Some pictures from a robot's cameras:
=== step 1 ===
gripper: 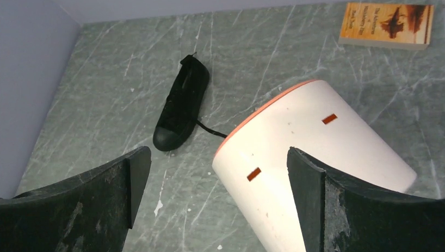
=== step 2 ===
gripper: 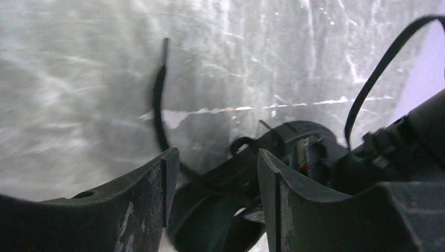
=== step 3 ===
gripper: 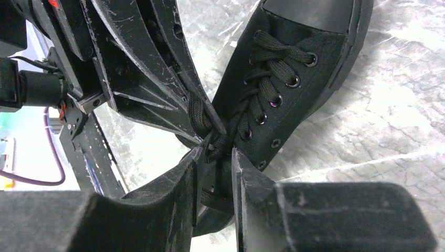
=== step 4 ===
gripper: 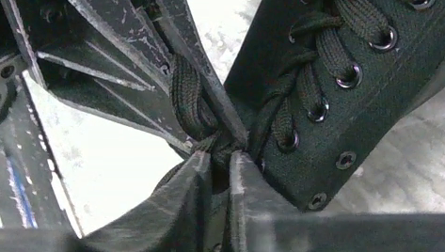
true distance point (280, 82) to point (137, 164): 16.5 centimeters
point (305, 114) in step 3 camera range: 15.8 centimeters
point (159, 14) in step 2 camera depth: 15.0 centimeters
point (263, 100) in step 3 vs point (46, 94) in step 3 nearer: point (263, 100) in step 3
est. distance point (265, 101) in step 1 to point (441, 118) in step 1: 35.3 centimeters
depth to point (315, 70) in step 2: 28.3 centimeters
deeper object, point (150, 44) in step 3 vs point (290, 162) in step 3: point (290, 162) in step 3
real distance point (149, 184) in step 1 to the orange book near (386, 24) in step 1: 68.1 centimeters
